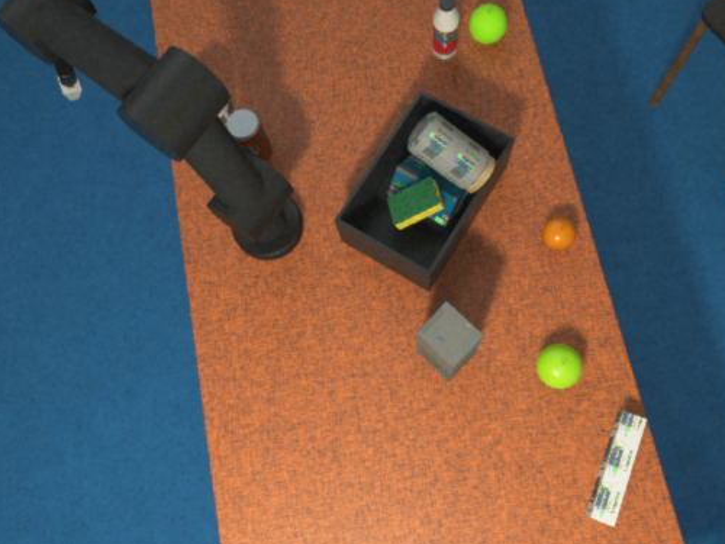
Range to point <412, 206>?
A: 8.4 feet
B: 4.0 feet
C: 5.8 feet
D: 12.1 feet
B: 4.0 feet
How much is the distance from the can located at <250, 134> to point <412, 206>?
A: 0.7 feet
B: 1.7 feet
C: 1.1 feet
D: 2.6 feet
C: 1.1 feet
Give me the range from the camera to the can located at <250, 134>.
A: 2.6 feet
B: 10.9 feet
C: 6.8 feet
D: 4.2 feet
D: 4.2 feet
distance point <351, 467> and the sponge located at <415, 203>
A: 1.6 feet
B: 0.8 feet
A: 1.6 feet
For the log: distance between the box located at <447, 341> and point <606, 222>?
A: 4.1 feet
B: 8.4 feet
A: 4.1 feet
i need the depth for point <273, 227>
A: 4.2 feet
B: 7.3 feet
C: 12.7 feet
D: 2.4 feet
A: 4.2 feet
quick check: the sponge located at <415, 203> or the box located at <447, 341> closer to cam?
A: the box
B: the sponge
A: the box
